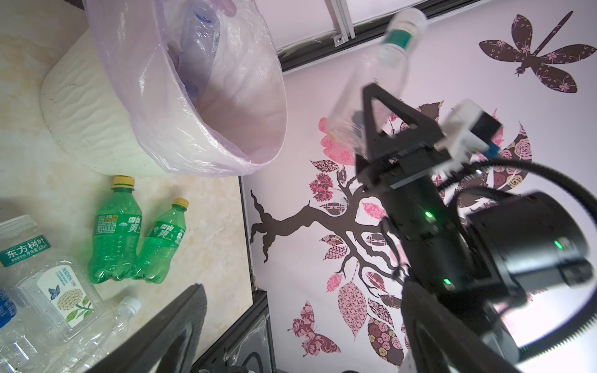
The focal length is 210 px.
Where does the bottle at 117,231 sit laterally compared with the fingertips? left: 29.5 cm
How far past the fingertips, in the pointing direction, is the bottle at 117,231? 20.6 cm
